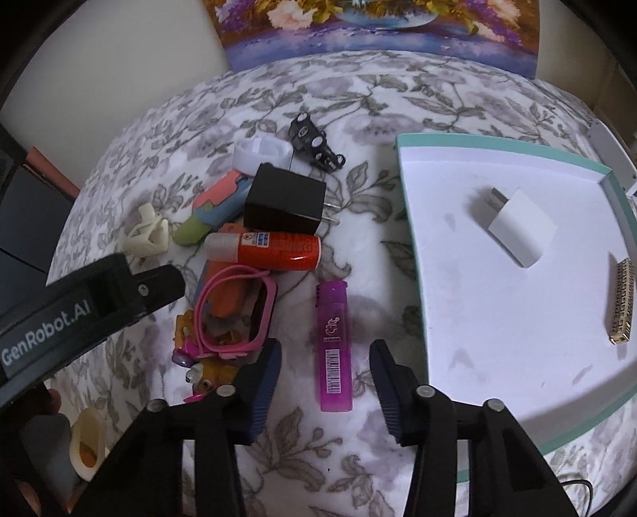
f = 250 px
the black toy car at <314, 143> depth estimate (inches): 6.7
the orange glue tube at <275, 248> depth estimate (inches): 5.9
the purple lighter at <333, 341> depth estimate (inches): 5.6
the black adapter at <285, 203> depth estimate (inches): 6.0
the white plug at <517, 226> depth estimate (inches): 4.7
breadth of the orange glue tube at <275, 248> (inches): 0.9
